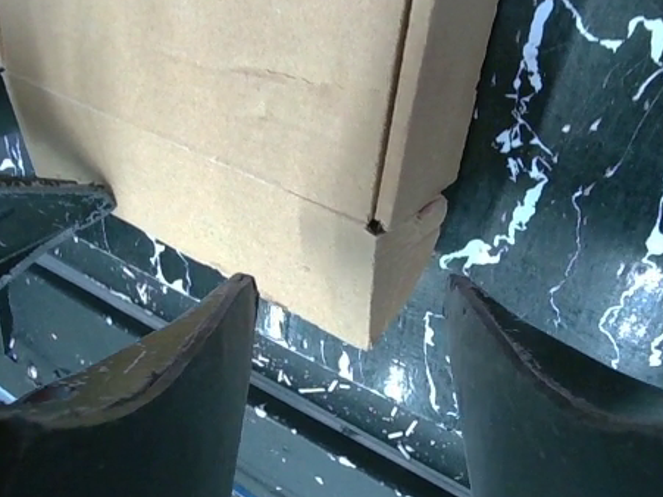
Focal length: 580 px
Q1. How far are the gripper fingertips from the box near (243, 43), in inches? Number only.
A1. 3.0

